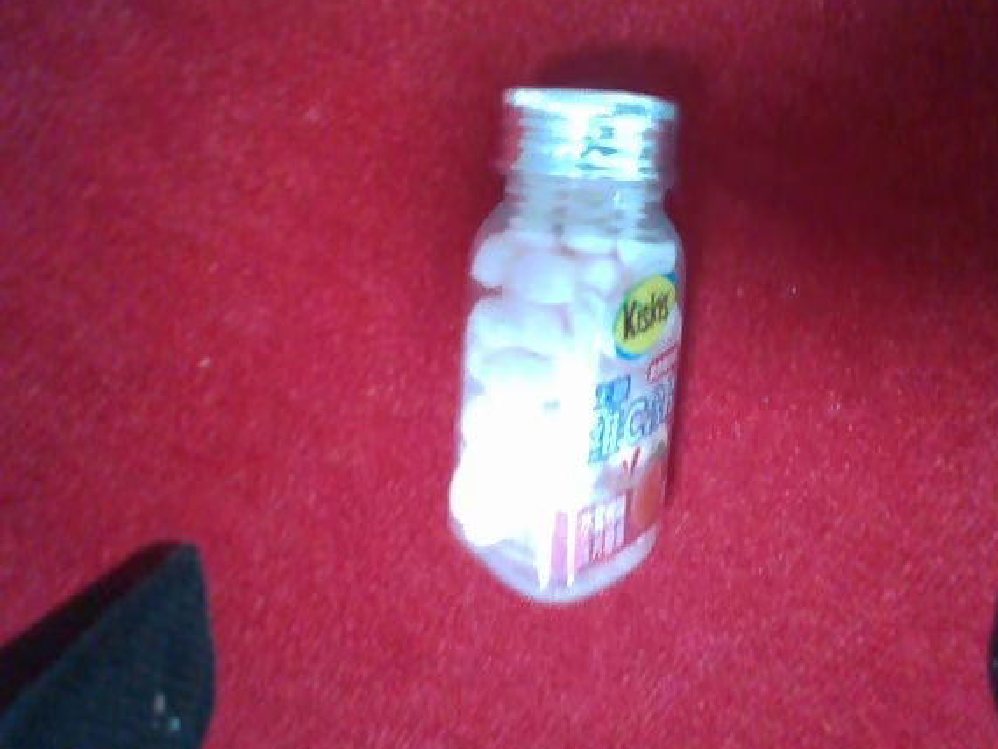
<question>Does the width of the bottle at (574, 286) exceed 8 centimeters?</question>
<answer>Nope.</answer>
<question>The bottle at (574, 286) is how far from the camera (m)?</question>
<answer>Roughly 0.176 meters.</answer>
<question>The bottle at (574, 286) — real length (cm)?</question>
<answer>Maybe 8.6 centimeters.</answer>
